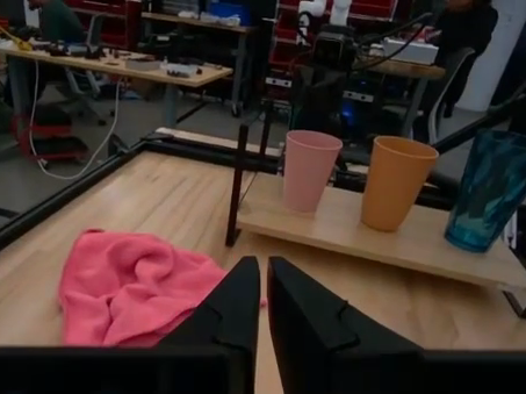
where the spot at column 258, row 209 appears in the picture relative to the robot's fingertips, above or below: above
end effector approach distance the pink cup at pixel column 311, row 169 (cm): 42.9
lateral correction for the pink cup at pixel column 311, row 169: right
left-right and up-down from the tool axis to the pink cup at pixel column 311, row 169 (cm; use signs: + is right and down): [9.9, 6.8]
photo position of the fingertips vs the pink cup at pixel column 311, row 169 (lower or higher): lower
